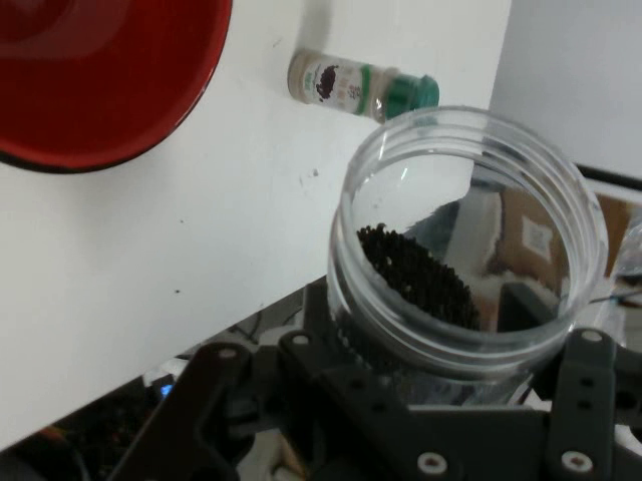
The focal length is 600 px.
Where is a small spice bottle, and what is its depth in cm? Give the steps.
Pixel: (359, 89)
Endpoints: (357, 114), (368, 64)
Apparent size = √((368 − 357)² + (114 − 64)²) = 51 px
Actual size ≈ 3.4 cm
Distance = focal length × actual size / apparent size = 600 × 3.4 / 51 = 40.0 cm
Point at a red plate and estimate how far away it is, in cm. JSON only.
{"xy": [101, 75], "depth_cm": 27.3}
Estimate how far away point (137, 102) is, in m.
0.27
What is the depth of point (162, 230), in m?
0.38
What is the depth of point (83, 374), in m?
0.36
